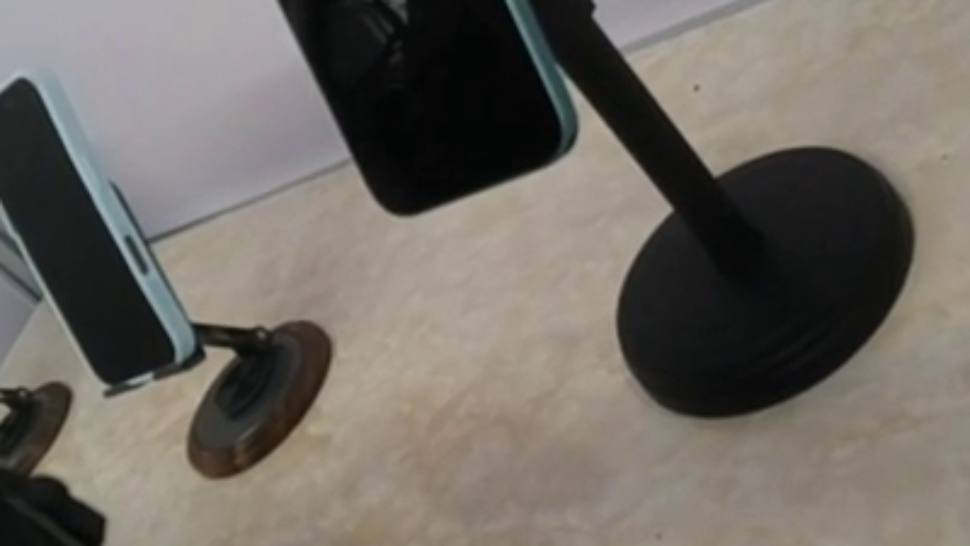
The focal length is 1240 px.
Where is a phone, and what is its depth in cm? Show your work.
Position in the image: (90, 258)
Opposite edges: (0, 90), (154, 376)
Span in the image = √((154 − 0)² + (376 − 90)²) = 325 px
Actual span ≈ 14.8 cm
Distance from the camera = focal length × actual span ÷ span in the image = 1240 × 14.8 ÷ 325 = 56.5 cm
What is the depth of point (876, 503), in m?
0.345
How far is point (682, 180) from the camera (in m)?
0.397
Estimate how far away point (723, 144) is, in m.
0.512
